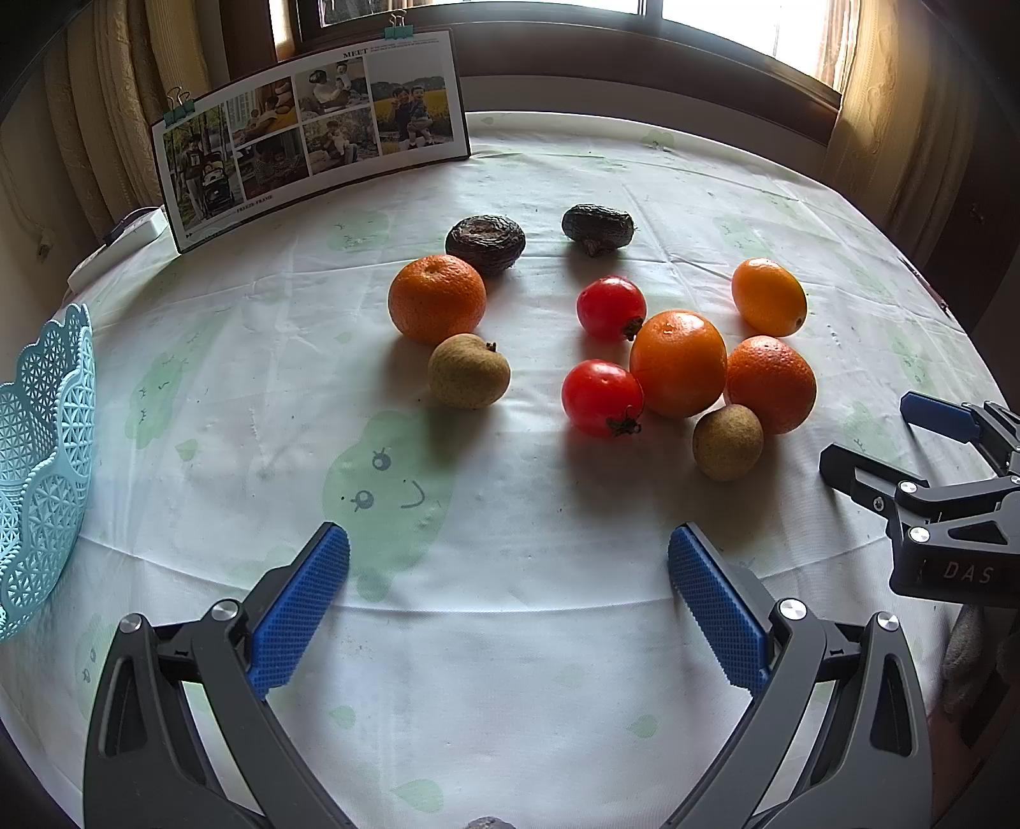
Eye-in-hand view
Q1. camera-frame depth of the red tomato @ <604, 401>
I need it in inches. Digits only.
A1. 4.6

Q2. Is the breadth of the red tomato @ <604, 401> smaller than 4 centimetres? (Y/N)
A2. Y

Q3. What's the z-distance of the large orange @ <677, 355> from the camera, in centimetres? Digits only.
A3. 11.7

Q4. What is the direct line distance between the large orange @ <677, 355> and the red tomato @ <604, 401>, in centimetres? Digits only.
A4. 2.9

